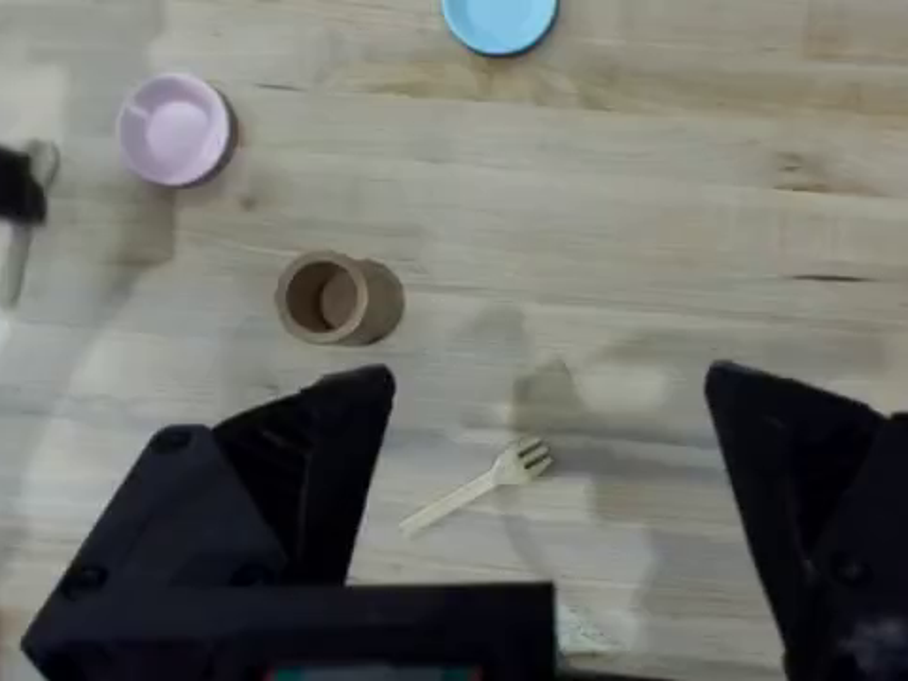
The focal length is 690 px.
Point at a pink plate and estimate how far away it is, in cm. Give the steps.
Pixel: (178, 129)
Opposite edges: (124, 108), (232, 155)
Size in pixels = sqrt((232 - 124)^2 + (155 - 108)^2) = 118 px
Real size ≈ 8.4 cm
Distance = focal length * real size / size in pixels = 690 * 8.4 / 118 = 49.1 cm
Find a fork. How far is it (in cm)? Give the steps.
Pixel: (479, 485)
Opposite edges: (412, 534), (547, 444)
Size in pixels = sqrt((547 - 412)^2 + (534 - 444)^2) = 162 px
Real size ≈ 11.1 cm
Distance = focal length * real size / size in pixels = 690 * 11.1 / 162 = 47.3 cm
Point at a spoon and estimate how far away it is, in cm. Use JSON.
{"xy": [16, 256], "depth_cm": 49.1}
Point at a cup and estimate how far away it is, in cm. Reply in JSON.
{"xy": [324, 299], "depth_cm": 46.0}
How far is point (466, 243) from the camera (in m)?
0.479
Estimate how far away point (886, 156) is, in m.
0.470
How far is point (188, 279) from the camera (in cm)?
48.5
